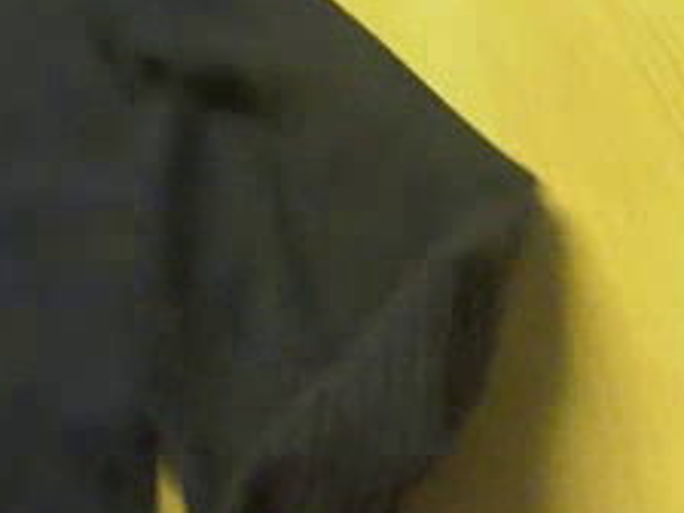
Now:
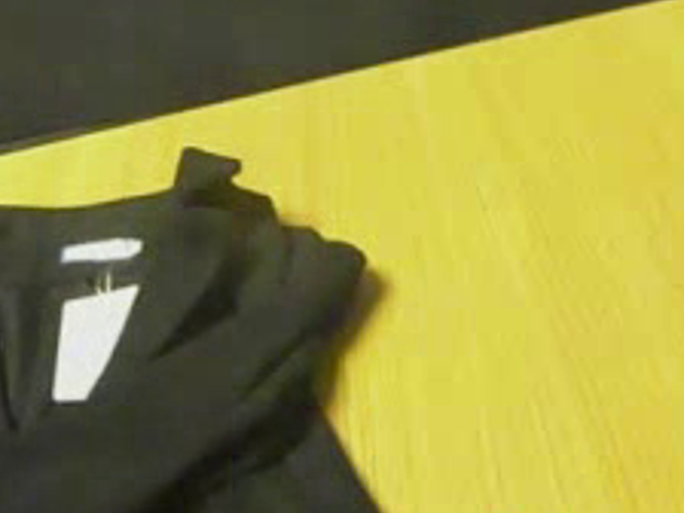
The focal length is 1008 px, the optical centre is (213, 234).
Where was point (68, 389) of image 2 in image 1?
out of view
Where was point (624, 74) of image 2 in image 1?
out of view
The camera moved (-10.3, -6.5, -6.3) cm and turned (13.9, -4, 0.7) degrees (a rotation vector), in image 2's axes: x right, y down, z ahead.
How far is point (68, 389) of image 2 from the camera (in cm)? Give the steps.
Same point in image 1: out of view, so can't triangulate
Estimated depth: about 51.2 cm
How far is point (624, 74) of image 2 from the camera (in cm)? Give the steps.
Same point in image 1: out of view, so can't triangulate
Estimated depth: about 63.7 cm
